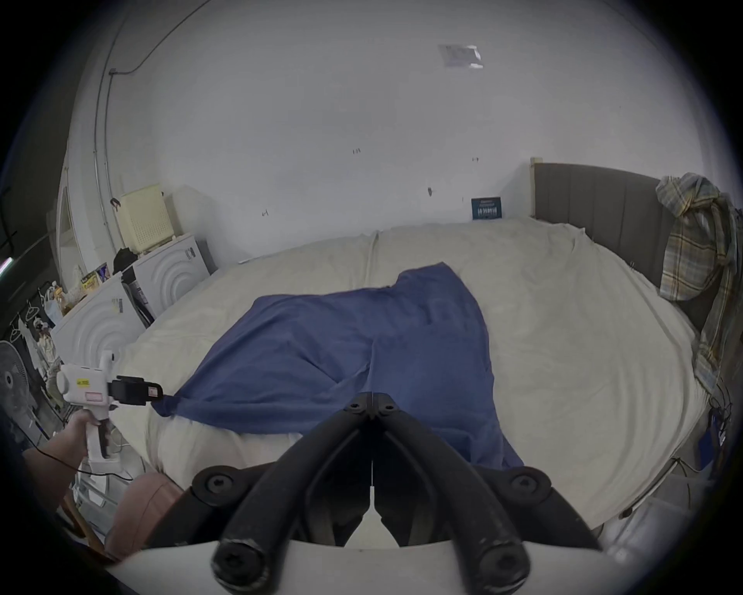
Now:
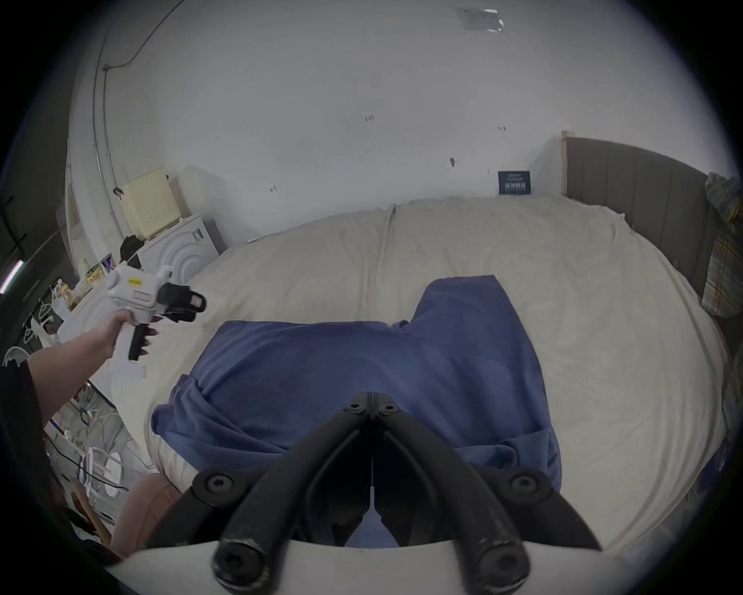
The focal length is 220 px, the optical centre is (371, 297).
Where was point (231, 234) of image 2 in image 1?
[222, 255]
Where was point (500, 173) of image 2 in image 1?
[473, 200]
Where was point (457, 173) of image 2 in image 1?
[435, 202]
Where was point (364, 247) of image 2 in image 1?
[351, 268]
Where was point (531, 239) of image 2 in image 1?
[496, 256]
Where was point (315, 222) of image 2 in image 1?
[303, 246]
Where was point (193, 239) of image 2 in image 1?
[185, 257]
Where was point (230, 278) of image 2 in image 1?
[225, 295]
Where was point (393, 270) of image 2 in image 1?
[377, 286]
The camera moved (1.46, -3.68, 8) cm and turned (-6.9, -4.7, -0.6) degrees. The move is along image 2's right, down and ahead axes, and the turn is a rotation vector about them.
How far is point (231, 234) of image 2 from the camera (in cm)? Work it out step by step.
In image 1: (222, 255)
Lens distortion: too large to triangulate
Depth ≈ 137.0 cm
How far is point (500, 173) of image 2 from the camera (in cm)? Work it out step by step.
In image 1: (473, 200)
Lens distortion: too large to triangulate
Depth ≈ 83.5 cm
